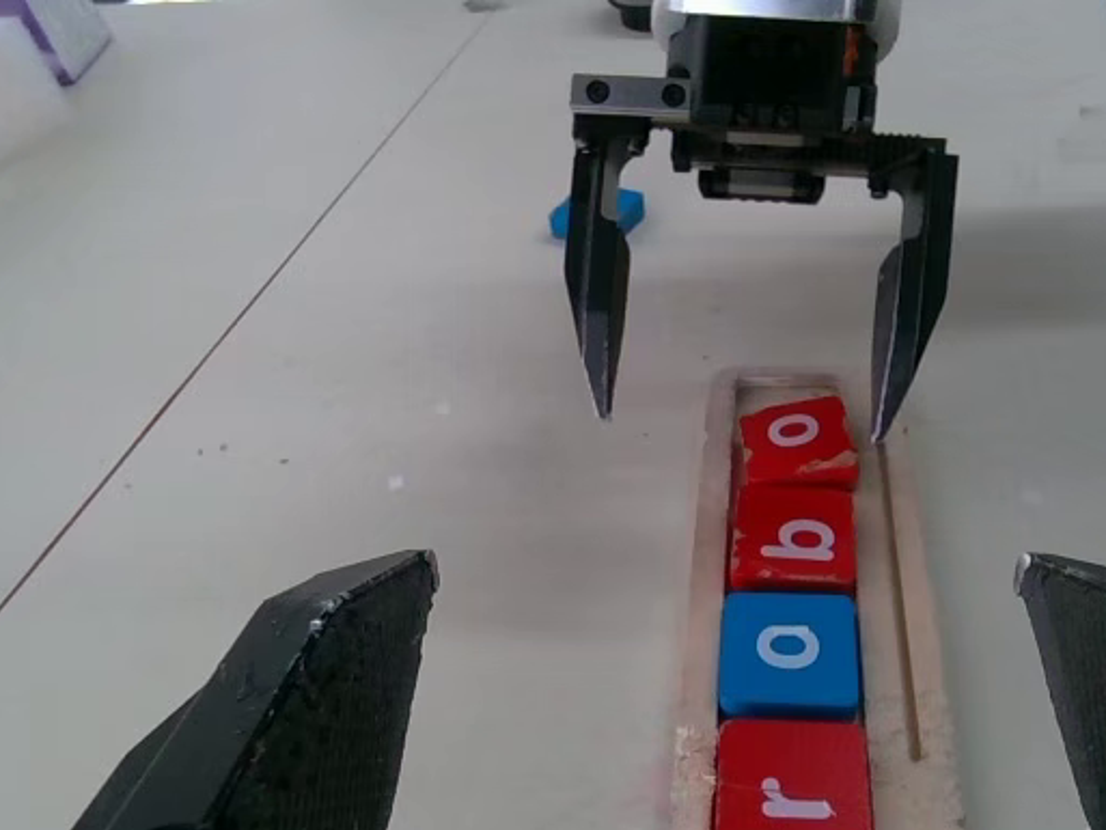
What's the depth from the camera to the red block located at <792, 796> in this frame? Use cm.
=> 17.3 cm from the camera.
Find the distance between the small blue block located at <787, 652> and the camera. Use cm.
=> The camera is 19.6 cm from the small blue block located at <787, 652>.
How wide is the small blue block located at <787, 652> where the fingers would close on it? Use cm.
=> About 3.1 cm, judging by the image.
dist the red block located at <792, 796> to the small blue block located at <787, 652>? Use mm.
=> 35 mm or so.
